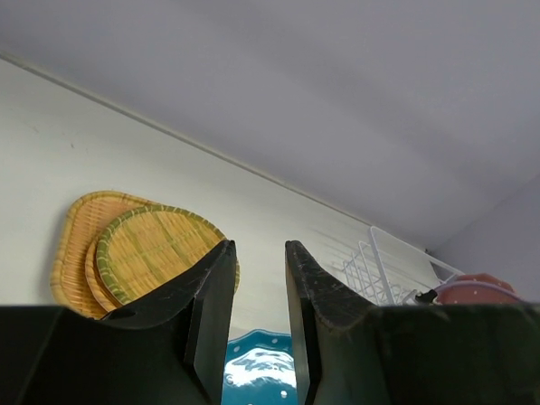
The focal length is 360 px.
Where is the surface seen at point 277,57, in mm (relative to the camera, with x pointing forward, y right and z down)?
(642, 13, -263)

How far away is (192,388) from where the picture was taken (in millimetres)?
75

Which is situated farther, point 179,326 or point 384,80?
point 384,80

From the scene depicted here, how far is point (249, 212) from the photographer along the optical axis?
664 millimetres

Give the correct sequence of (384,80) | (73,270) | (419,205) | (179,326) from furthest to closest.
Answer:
(419,205)
(384,80)
(73,270)
(179,326)

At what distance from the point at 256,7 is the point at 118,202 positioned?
386 mm

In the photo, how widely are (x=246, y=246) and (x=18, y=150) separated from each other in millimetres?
349

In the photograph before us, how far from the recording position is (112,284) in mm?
376

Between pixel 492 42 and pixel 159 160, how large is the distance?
651 millimetres

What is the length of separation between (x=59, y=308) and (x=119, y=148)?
595 millimetres

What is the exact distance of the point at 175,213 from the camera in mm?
496

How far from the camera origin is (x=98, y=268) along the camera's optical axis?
38.7 cm

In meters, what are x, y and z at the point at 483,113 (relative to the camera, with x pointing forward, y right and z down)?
(0.757, 0.462, -0.193)

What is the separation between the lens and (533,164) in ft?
2.844

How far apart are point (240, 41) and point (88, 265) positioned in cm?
44.6

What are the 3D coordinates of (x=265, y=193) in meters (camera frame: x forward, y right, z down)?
(0.745, -0.009, -0.020)

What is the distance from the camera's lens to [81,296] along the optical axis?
1.198 ft

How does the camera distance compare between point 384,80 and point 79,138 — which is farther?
point 384,80

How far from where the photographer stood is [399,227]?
3.228ft

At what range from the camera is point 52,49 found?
1.956ft

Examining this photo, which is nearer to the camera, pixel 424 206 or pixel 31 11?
pixel 31 11

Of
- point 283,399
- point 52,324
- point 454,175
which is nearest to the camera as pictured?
point 52,324

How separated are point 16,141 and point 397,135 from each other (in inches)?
27.27
